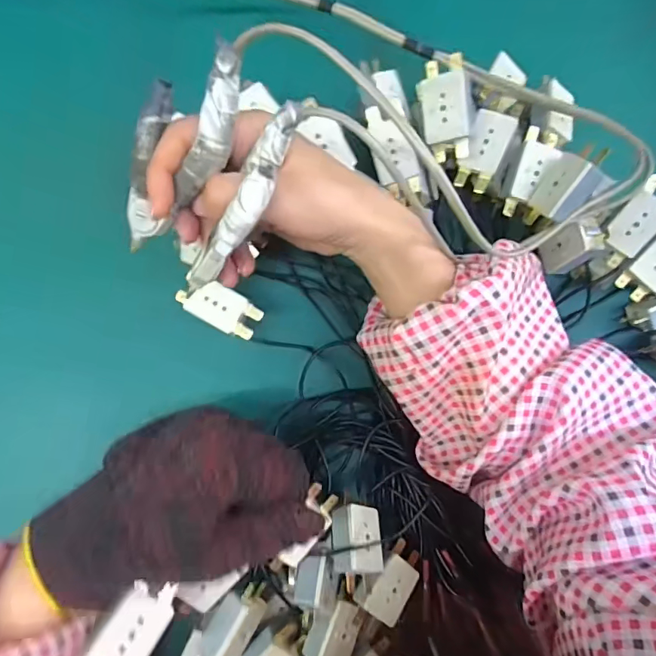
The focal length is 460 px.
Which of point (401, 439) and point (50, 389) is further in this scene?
point (50, 389)

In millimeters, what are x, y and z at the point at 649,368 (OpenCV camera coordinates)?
(251, 32, 346)

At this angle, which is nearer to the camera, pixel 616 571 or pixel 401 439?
pixel 616 571

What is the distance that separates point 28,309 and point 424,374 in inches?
40.38

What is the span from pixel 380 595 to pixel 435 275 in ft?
0.665

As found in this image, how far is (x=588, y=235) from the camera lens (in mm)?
301

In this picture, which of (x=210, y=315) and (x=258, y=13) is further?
(x=258, y=13)

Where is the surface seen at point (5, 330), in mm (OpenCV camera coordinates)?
(-661, 8, 986)

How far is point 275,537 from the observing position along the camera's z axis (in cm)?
24.2

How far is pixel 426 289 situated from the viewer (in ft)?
0.878

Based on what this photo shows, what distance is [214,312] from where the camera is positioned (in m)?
0.322

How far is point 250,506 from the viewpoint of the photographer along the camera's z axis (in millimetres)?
239

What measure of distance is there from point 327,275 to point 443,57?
0.166 metres

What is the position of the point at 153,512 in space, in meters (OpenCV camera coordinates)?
(-0.085, 0.091, 0.224)

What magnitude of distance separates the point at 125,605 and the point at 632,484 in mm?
262

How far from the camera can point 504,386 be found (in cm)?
26.6

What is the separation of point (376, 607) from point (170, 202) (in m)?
0.266

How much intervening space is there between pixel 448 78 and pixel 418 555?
31.0cm

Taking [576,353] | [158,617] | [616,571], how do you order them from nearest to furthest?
[616,571] → [158,617] → [576,353]

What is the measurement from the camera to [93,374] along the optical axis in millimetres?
1091

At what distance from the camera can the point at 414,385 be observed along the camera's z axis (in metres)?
0.262

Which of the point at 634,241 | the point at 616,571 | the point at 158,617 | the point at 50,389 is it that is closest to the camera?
the point at 616,571

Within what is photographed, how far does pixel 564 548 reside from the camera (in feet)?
0.728
